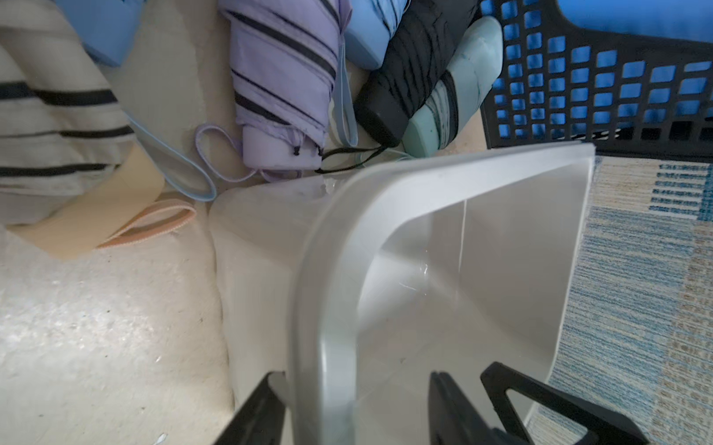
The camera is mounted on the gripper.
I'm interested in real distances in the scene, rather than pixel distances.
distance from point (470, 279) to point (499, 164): 0.235 meters
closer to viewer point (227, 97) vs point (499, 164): Point (499, 164)
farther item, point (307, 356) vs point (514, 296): Point (514, 296)
